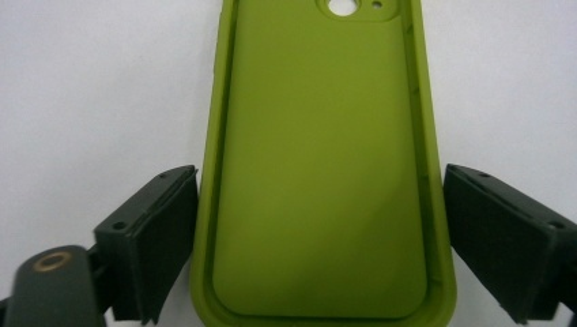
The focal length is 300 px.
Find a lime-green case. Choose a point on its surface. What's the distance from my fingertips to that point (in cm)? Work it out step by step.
Where the fingertips would meet: at (314, 183), depth ≈ 11.4 cm
Lime-green case: at (321, 254), depth ≈ 8.6 cm
Ahead = object depth - fingertip depth = 8.6 - 11.4 = -2.8 cm
Right of the fingertips ≈ 0.0 cm
Down from the fingertips ≈ 1.9 cm
Distance = sqrt(ahead^2 + right^2 + down^2) = sqrt((-2.8)^2 + 0.0^2 + 1.9^2) = 3.4 cm
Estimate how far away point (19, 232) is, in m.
0.099
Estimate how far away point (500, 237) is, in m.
0.068
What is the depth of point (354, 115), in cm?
9.8
